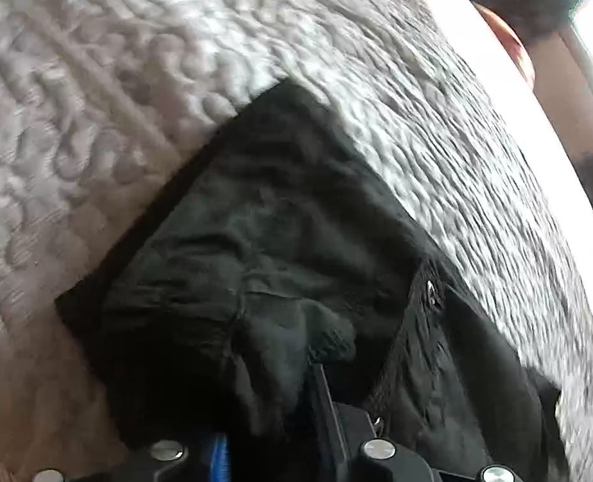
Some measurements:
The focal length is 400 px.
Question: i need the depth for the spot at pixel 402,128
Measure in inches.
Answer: 13 inches

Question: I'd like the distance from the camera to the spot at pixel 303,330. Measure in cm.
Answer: 13 centimeters

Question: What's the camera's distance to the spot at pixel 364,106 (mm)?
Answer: 290 millimeters

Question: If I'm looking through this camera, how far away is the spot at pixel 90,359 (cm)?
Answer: 13 centimeters

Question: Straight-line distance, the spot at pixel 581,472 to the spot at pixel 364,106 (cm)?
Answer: 67 centimeters

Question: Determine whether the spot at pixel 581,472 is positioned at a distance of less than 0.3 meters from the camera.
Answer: No

